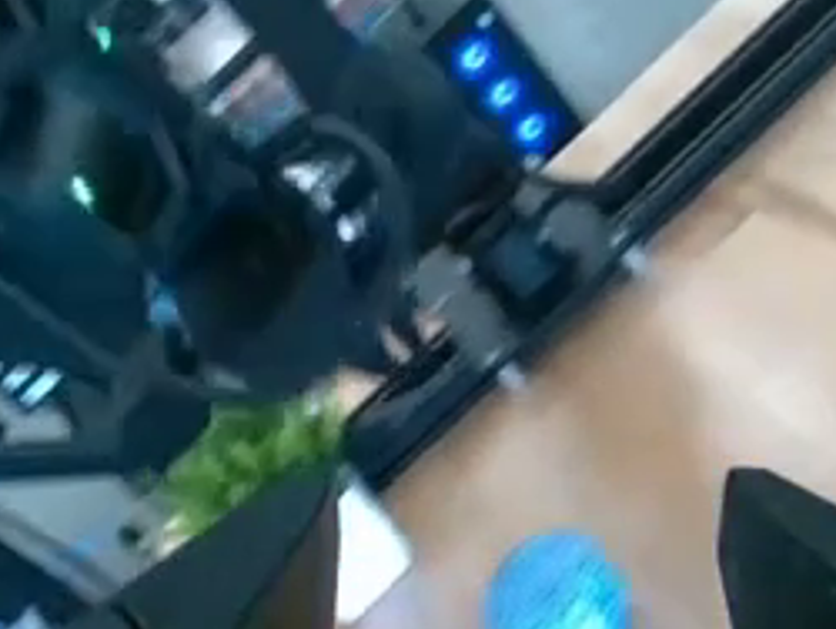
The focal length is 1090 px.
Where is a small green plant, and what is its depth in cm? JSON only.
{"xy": [262, 439], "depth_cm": 57.3}
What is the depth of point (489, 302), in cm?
70.5
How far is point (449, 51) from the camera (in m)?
2.66
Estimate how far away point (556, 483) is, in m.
0.59
